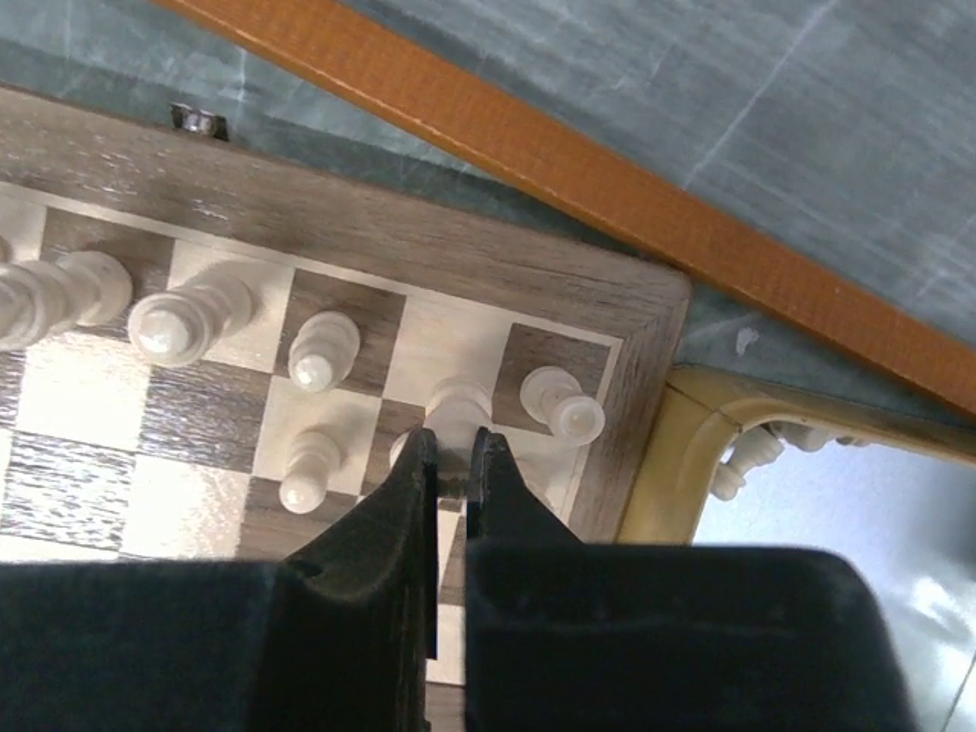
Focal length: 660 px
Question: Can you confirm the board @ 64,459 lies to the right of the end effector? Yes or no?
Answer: No.

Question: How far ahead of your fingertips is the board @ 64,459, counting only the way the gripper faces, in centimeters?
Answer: About 1.2 centimetres.

